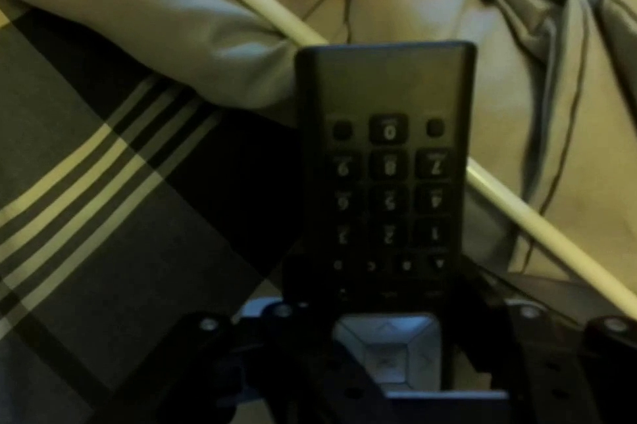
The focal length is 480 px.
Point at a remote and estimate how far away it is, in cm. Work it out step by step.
Location: (382, 93)
Edge pixels: (385, 44), (394, 312)
Apparent size = √((394 − 385)² + (312 − 44)²) = 268 px
Actual size ≈ 7.5 cm
Depth = focal length × actual size ÷ apparent size = 480 × 7.5 ÷ 268 = 13.4 cm
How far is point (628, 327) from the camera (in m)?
0.12
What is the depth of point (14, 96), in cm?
20.6
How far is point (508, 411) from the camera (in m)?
0.09
